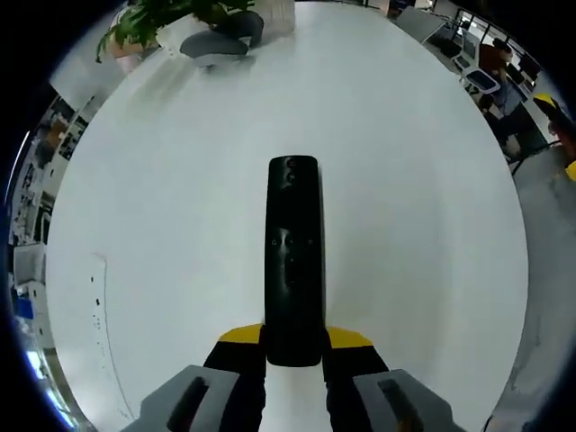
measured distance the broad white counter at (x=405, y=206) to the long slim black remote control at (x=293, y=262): 107 millimeters
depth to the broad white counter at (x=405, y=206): 144 millimeters
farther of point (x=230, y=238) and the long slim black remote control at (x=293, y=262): point (x=230, y=238)
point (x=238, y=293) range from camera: 135 millimeters
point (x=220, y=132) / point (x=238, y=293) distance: 160 millimeters
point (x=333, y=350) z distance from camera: 76 millimeters
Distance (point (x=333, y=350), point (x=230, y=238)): 110 millimeters
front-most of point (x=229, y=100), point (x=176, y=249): point (x=176, y=249)
